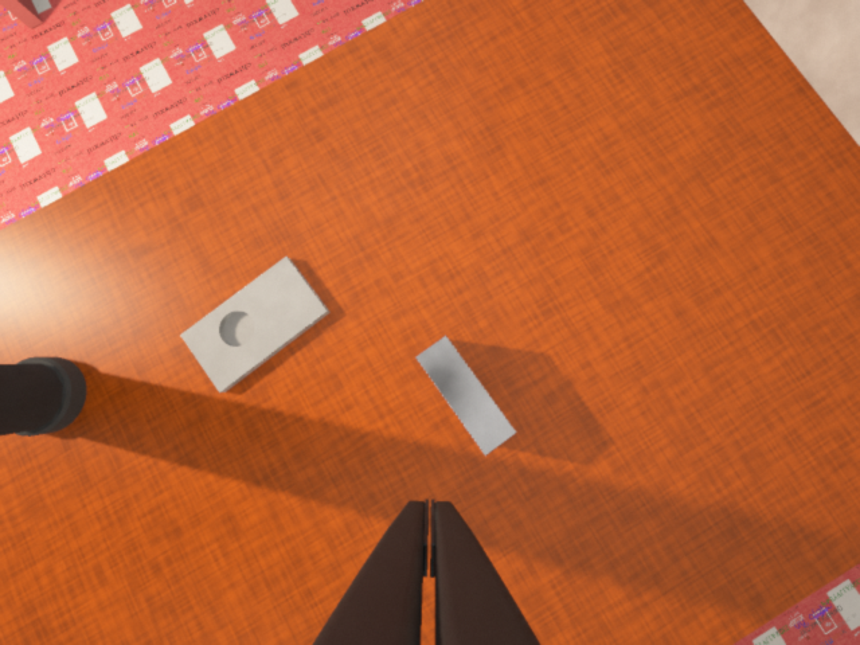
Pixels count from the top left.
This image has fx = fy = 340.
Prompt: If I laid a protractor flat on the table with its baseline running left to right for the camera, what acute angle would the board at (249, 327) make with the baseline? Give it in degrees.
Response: 38 degrees

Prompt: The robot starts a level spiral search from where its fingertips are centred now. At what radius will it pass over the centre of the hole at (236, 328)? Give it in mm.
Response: 248 millimetres

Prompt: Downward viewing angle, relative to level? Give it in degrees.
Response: 84 degrees

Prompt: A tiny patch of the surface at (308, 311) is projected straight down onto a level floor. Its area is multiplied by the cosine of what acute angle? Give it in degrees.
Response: 0 degrees

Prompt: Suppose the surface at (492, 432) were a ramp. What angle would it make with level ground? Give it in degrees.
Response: 0 degrees

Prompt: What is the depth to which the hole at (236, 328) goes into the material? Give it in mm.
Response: 8 millimetres

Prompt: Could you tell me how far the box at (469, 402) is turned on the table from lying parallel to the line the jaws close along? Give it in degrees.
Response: 53 degrees

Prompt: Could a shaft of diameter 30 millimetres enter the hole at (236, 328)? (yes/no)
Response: yes

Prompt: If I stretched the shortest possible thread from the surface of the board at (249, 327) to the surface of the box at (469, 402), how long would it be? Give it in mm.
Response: 120 millimetres

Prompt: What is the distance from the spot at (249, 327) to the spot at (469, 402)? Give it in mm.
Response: 275 millimetres

